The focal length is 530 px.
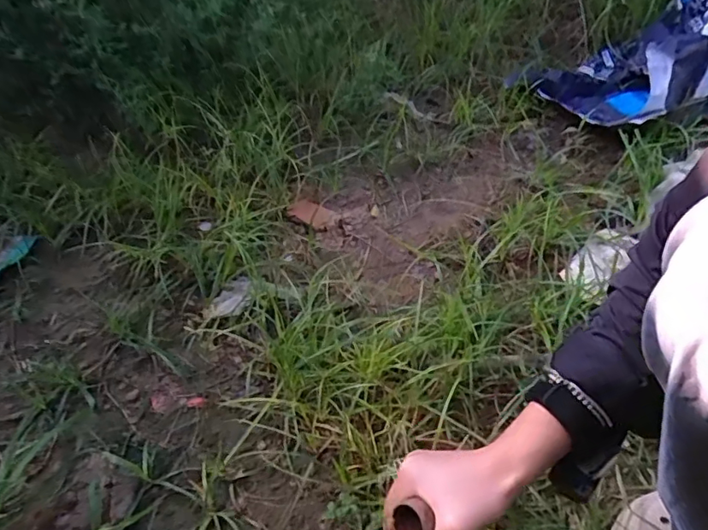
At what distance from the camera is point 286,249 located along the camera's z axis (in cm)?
82.2

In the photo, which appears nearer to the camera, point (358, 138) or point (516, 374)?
point (516, 374)

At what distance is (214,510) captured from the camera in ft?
1.728

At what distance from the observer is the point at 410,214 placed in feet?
2.880

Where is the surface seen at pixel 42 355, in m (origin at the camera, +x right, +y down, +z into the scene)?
(-0.413, 0.120, 0.704)

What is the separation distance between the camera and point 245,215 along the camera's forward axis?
82.5 centimetres

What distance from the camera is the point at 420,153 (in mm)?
972

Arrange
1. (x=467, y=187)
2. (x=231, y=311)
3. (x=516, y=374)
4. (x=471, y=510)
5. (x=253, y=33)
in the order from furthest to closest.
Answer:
(x=253, y=33) > (x=467, y=187) > (x=231, y=311) > (x=516, y=374) > (x=471, y=510)

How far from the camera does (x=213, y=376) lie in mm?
652

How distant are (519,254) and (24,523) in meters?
0.684

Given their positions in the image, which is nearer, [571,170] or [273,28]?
[571,170]

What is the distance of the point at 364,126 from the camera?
3.531 feet

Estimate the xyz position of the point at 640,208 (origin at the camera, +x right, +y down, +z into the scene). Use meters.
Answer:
(0.422, -0.084, 0.782)

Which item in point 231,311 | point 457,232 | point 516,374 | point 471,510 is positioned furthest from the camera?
point 457,232

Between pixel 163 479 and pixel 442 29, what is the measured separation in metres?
1.153

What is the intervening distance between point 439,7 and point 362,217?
729 millimetres

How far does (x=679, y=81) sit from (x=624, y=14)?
0.507 m

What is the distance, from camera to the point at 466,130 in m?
1.011

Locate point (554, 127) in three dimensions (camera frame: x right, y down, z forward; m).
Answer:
(0.386, -0.264, 1.022)

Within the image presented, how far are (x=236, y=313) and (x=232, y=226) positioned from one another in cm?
15.4

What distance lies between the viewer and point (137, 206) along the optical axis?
2.893ft

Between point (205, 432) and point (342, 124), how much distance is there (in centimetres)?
66.3

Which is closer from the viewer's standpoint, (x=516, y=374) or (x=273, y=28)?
(x=516, y=374)
